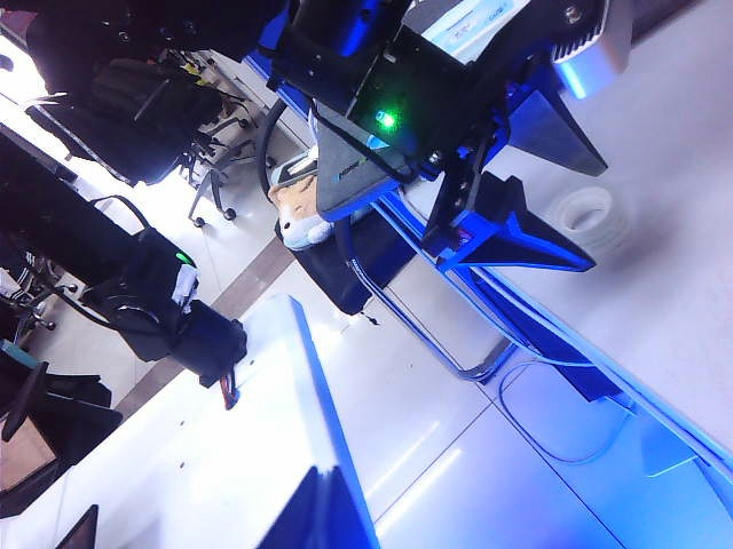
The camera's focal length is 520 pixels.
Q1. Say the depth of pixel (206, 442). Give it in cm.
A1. 46.8 cm

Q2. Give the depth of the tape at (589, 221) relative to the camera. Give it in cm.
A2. 33.3 cm

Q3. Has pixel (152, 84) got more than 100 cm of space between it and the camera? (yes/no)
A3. Yes

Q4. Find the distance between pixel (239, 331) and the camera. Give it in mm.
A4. 524 mm

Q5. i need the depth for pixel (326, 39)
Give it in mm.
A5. 253 mm

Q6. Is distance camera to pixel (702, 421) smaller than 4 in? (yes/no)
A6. No

